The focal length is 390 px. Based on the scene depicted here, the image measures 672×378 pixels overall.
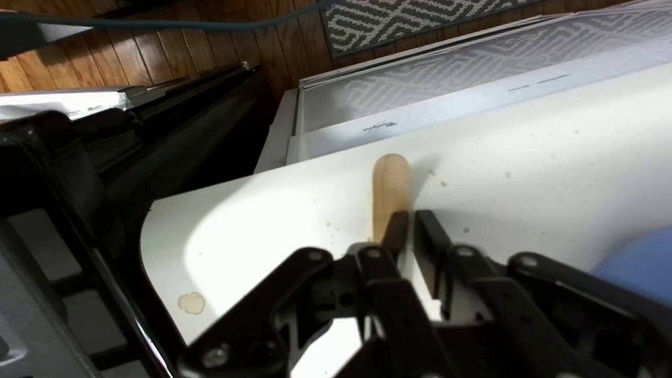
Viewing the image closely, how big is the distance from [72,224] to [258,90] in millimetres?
714

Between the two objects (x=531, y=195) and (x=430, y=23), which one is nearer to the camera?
(x=531, y=195)

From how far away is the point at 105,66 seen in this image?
0.992 metres

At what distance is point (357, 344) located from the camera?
0.180m

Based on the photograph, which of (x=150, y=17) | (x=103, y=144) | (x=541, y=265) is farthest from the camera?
(x=150, y=17)

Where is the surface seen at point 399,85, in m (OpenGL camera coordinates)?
(0.090, 0.160, -0.578)

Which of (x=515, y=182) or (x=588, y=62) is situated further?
(x=588, y=62)

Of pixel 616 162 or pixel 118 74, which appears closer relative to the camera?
pixel 616 162

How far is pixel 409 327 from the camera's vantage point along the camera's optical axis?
0.086 metres

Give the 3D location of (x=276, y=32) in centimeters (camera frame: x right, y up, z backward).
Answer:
(-16.0, 40.7, -98.6)

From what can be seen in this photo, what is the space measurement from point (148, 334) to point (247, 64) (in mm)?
670

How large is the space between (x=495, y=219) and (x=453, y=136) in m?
0.043

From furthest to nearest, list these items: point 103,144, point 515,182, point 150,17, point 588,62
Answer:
point 150,17 > point 588,62 > point 103,144 > point 515,182

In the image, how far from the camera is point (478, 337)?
9.2 centimetres

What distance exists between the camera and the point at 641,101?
17.1 cm

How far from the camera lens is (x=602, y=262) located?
178 millimetres

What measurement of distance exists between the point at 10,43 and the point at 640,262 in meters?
1.104

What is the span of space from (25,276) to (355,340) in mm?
132

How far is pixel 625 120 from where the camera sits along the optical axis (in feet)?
0.552

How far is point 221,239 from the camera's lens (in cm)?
17.2

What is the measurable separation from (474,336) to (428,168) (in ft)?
0.295

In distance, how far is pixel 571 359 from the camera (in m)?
0.074

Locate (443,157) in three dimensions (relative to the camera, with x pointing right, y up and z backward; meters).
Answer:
(0.046, 0.015, -0.170)
